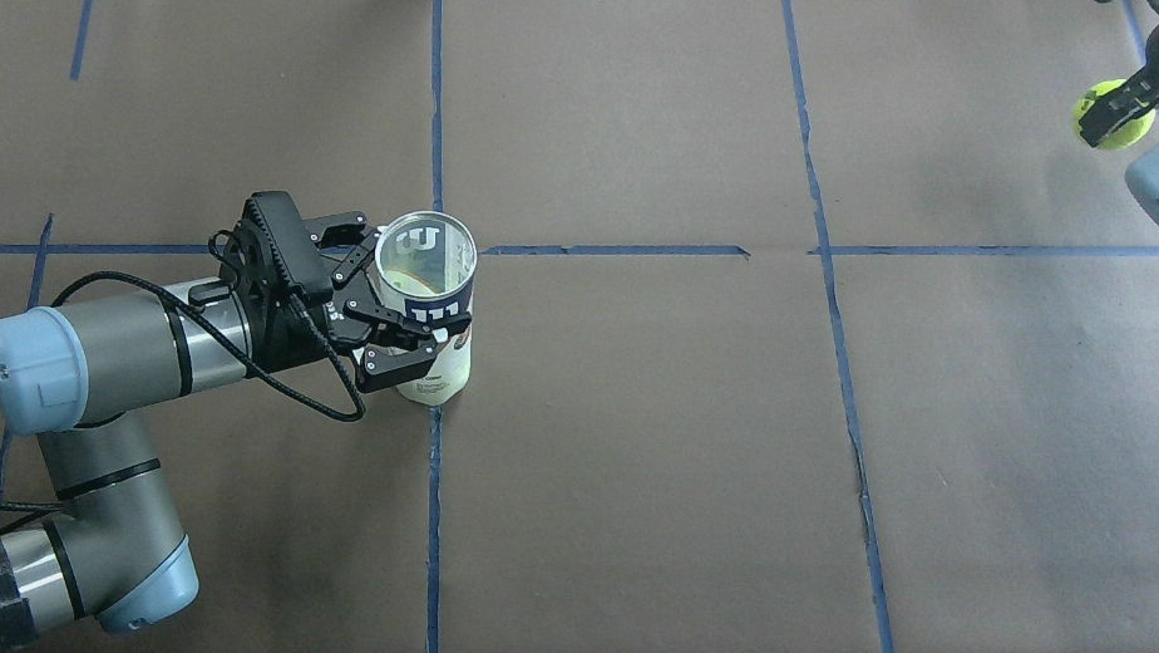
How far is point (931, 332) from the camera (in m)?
0.869
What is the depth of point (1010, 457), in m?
0.823
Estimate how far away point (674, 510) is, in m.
0.807
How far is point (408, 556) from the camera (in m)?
0.788
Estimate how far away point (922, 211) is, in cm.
92.2
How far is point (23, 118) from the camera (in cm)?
94.5
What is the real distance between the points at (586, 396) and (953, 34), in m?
0.614
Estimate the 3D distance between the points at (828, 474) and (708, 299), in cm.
20.3
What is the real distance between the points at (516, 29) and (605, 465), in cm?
51.1
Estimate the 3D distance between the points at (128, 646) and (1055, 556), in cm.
82.8
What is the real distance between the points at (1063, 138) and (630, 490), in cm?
62.2
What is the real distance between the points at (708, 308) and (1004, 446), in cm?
29.9
